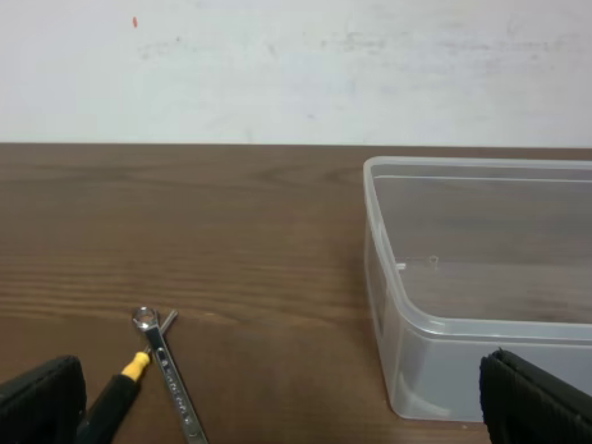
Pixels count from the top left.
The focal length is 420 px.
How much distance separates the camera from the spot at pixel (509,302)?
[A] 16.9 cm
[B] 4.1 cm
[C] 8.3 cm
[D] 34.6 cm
D
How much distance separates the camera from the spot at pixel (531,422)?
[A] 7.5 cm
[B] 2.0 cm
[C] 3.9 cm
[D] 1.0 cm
A
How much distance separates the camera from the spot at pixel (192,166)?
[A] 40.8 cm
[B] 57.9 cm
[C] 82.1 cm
B
